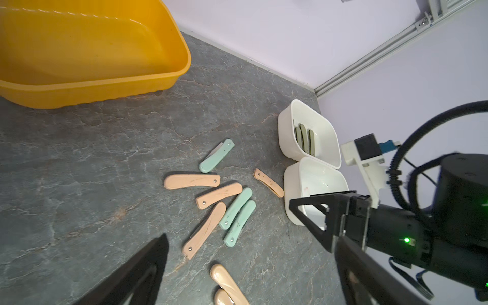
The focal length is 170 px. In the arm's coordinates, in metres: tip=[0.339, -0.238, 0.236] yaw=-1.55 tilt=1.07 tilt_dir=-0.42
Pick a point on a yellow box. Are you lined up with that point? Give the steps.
Yellow box: at (84, 51)
Where the gripper would land if it went straight down: (154, 241)
Error right in the image ≈ -0.155 m
Error up in the image ≈ 0.248 m
Image right, in the arm's axes = (cos(yaw), sin(yaw)) = (cos(-1.55), sin(-1.55)) = (0.021, -1.000)
Image up, in the arm's axes = (-sin(yaw), cos(yaw)) = (1.000, 0.021)
Move = error right × image right + error up × image up = -0.155 × (0.021, -1.000) + 0.248 × (1.000, 0.021) = (0.245, 0.160) m
Goal = tip + move = (0.339, -0.238) + (0.245, 0.160) = (0.584, -0.078) m
Distance to move = √(0.245² + 0.160²) = 0.293 m
Lined up (within 0.02 m)? 0.293 ≥ 0.02, so no
